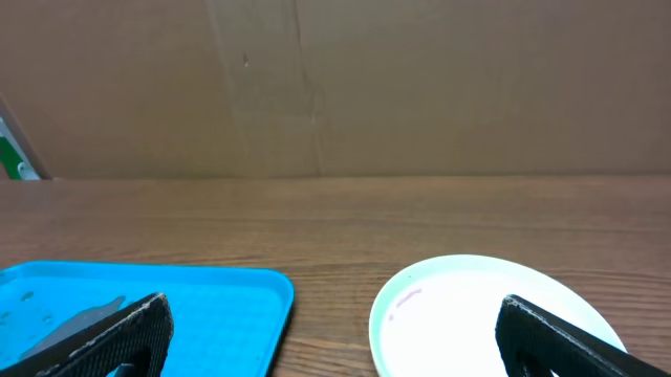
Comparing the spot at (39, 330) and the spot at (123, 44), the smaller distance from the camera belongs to the spot at (39, 330).
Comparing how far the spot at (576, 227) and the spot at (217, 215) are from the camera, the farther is the spot at (217, 215).
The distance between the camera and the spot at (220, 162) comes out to 69.8 centimeters.
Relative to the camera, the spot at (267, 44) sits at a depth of 56.7 centimeters.
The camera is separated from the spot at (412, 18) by 50.7 centimeters.
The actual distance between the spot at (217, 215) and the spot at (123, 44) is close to 36.9 centimeters.
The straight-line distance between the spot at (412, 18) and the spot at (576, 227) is 36.8 centimeters.
